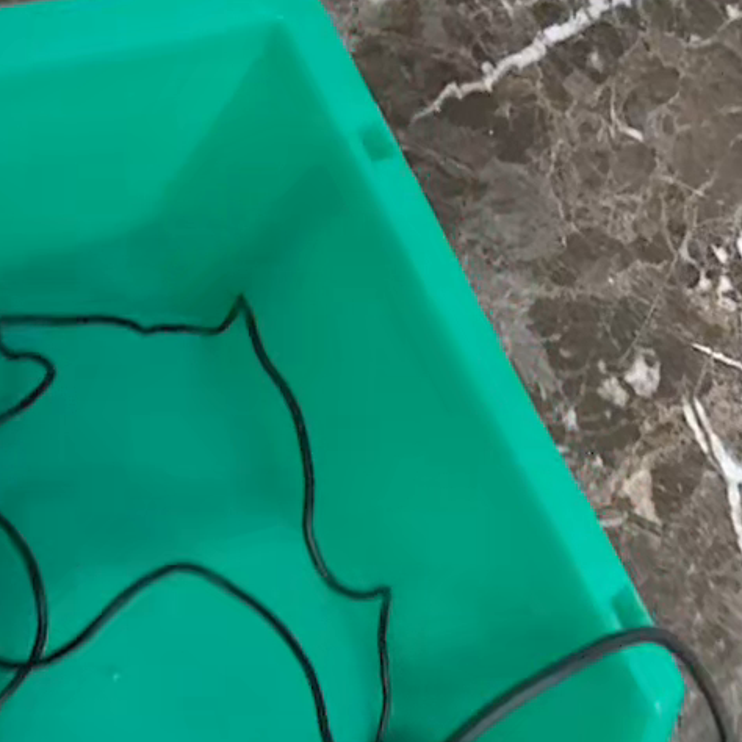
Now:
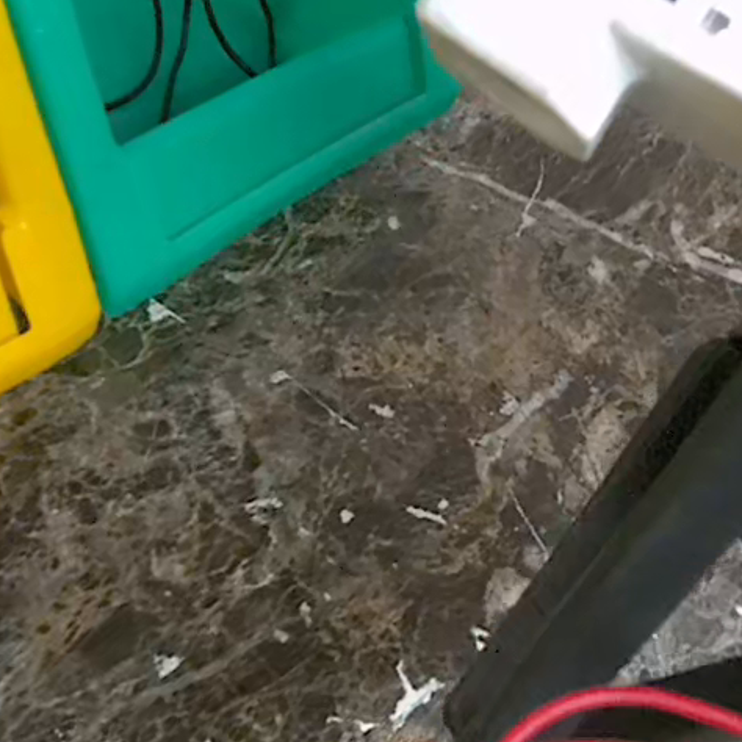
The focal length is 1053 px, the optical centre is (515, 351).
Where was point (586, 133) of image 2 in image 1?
moved
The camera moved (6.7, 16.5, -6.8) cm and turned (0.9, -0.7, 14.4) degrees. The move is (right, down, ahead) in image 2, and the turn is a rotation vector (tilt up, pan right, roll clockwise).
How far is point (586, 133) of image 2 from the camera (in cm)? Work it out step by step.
Match in image 1: it moved, so can't triangulate
Depth: about 15.1 cm
